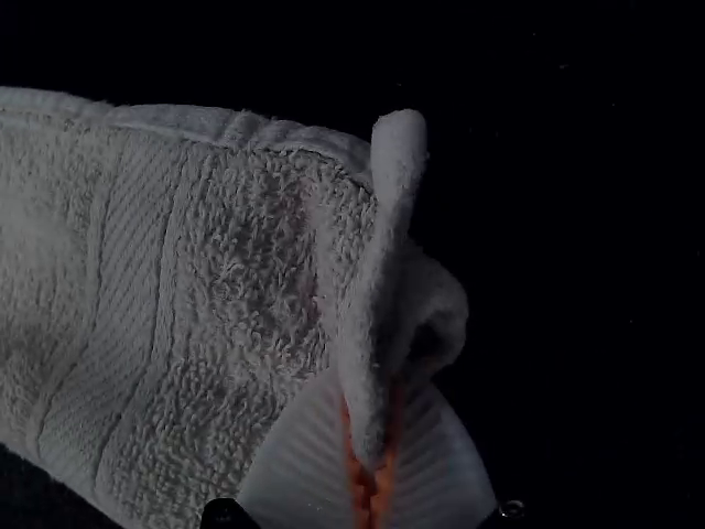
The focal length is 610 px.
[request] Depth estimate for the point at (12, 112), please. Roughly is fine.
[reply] about 156 mm
